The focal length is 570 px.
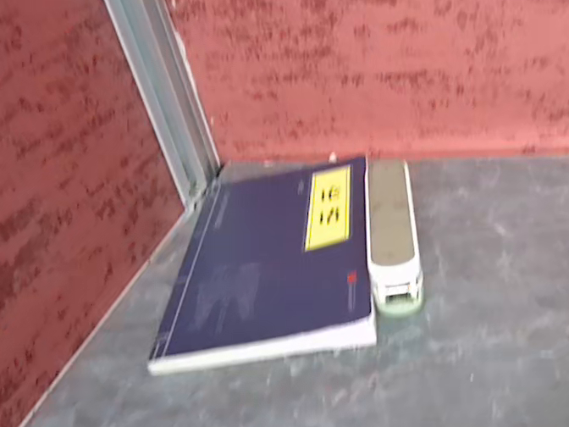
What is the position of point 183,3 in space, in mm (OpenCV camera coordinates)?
(-78, -162, 524)

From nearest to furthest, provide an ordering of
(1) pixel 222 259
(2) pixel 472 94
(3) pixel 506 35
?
1. (1) pixel 222 259
2. (3) pixel 506 35
3. (2) pixel 472 94

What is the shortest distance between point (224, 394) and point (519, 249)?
0.198 m

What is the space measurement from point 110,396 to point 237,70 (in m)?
0.301

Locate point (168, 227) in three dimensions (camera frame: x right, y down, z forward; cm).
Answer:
(-10.5, 1.5, 57.5)

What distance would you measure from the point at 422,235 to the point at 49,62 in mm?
286

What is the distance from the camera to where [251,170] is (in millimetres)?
556

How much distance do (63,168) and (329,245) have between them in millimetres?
208

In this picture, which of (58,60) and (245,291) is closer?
(245,291)

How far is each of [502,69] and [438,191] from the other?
0.370 ft

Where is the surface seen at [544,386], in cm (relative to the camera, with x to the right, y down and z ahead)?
(12.8, 8.0, 25.7)

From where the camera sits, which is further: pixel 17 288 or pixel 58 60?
pixel 58 60

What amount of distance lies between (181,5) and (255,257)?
0.242 m

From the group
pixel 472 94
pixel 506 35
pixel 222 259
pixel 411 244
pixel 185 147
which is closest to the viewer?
pixel 411 244

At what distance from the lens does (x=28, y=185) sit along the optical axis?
0.428 metres

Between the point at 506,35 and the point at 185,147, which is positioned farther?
the point at 185,147

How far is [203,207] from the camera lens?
47.1 centimetres

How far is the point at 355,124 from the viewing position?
523 millimetres

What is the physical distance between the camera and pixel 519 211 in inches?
14.86

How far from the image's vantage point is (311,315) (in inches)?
12.86

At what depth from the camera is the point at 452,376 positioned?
0.912ft

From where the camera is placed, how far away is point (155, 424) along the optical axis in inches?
12.15

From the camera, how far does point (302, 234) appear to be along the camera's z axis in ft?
1.301
